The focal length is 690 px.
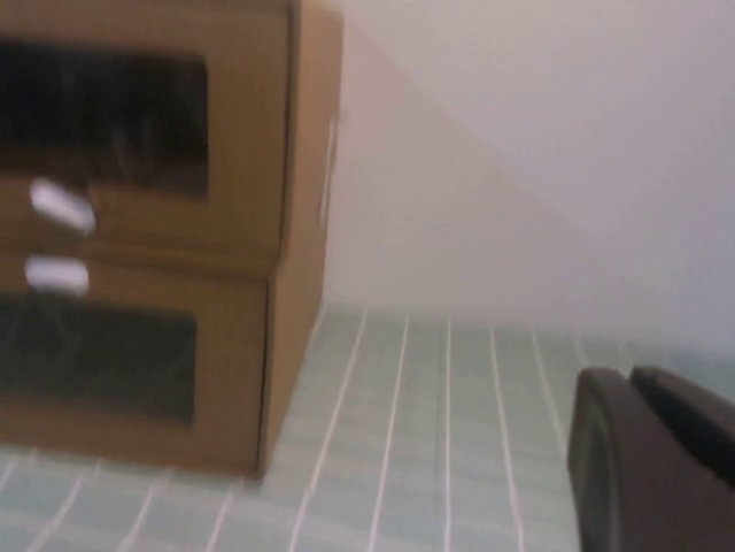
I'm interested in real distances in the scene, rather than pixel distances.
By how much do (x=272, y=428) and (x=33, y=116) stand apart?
26.1 cm

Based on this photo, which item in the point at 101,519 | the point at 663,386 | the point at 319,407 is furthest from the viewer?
the point at 319,407

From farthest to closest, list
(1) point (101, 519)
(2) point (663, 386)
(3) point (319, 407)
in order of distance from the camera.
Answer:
(3) point (319, 407), (1) point (101, 519), (2) point (663, 386)

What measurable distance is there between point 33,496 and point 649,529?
1.478 feet

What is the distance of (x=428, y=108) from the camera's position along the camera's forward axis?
70.2cm

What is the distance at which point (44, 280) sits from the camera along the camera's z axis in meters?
0.464

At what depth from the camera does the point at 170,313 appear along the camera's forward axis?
46.1 centimetres

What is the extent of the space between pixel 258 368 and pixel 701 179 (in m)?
0.494

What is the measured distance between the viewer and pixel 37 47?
429 mm

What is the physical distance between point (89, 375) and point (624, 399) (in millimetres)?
441

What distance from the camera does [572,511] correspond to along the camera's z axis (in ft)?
1.632

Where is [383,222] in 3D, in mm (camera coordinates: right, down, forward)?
(27, -67, 761)

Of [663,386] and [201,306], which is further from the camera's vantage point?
[201,306]

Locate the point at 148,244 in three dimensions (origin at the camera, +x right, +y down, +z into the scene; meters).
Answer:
(-0.136, -0.026, 0.451)

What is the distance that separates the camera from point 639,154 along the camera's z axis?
695mm

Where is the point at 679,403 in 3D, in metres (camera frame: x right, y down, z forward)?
(0.046, 0.017, 0.100)

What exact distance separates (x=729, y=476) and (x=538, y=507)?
1.438 ft

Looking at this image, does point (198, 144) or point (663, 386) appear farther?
point (198, 144)

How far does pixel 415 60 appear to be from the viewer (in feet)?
2.245

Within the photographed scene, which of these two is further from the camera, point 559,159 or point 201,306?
point 559,159

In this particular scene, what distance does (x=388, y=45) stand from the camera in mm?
681

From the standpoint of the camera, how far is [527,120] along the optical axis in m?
0.695

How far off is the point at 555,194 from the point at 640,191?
83 millimetres
